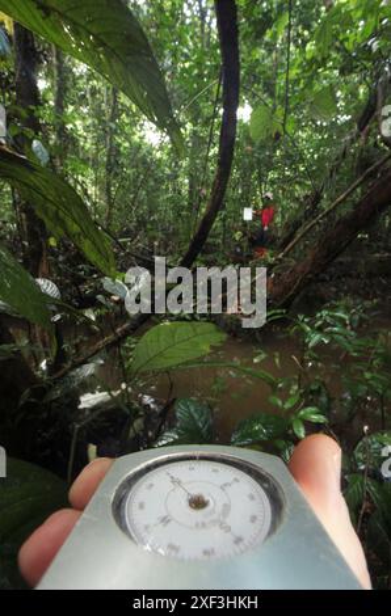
approx. length of the compass dial at (197, 509)	3.6 cm
